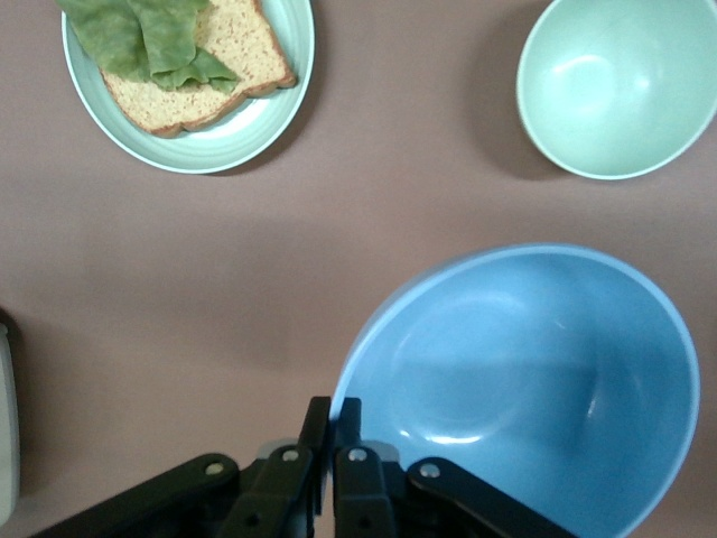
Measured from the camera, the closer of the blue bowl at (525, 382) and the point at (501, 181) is the blue bowl at (525, 382).
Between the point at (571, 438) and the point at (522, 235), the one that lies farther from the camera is the point at (522, 235).
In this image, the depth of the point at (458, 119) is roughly 35.5 cm.
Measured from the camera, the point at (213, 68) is 33.0 cm away.
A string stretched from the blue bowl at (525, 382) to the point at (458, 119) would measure 23.7 cm.
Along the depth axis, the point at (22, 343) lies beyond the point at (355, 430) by 29.2 cm.
